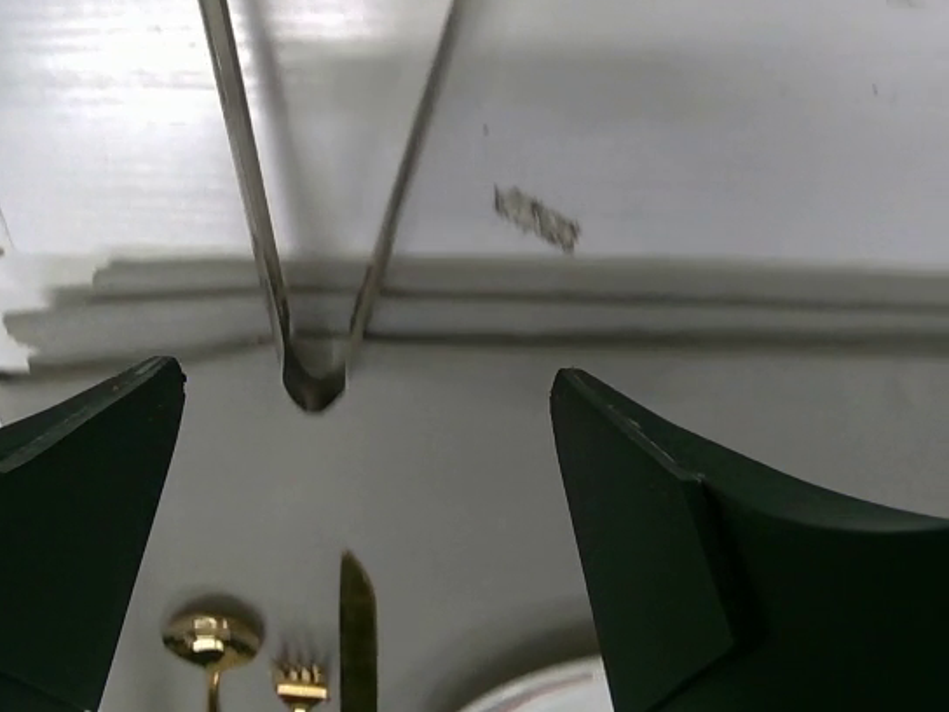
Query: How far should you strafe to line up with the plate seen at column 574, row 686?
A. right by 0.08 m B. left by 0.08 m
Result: A
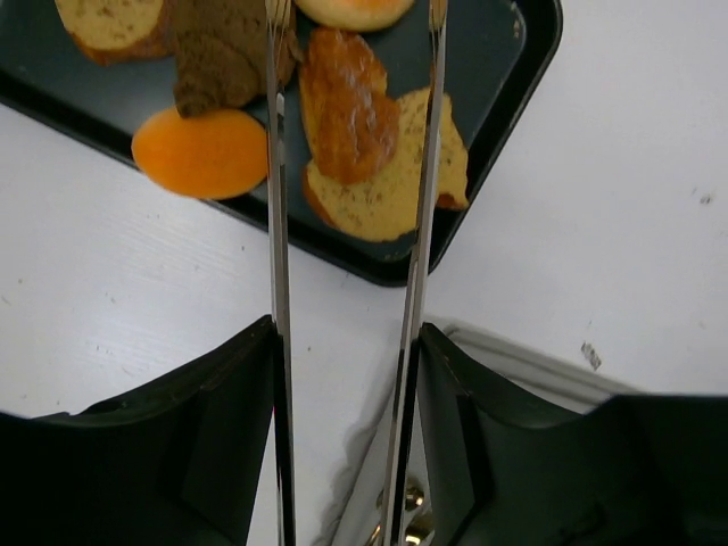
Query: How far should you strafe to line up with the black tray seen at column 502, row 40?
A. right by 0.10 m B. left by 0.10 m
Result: A
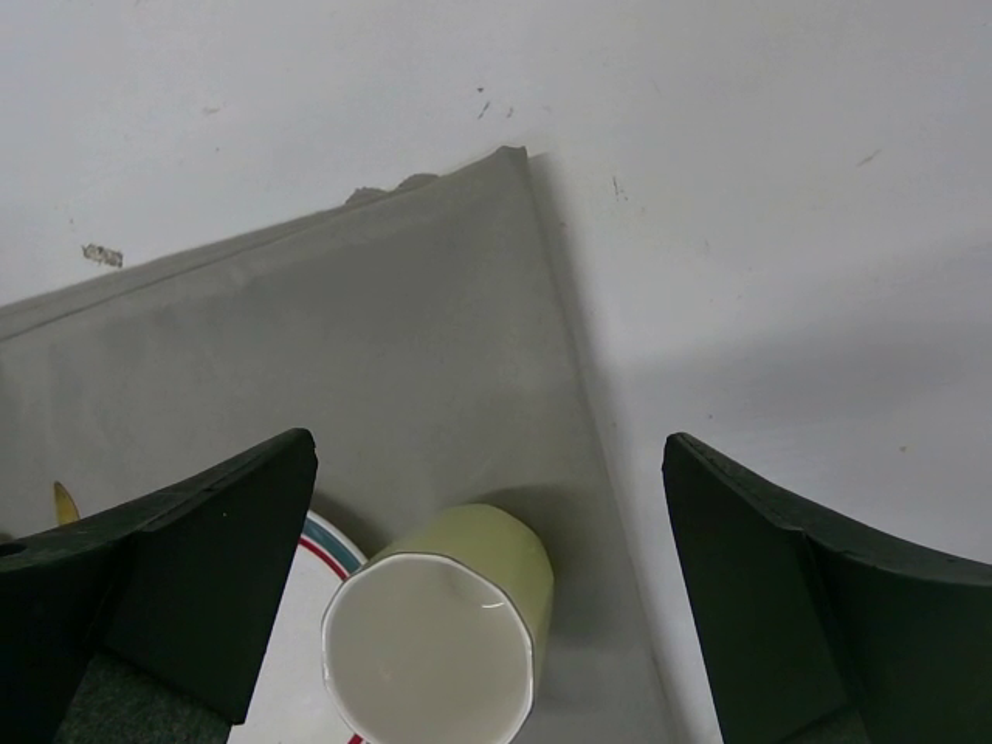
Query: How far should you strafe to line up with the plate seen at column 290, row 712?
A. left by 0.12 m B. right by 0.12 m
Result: A
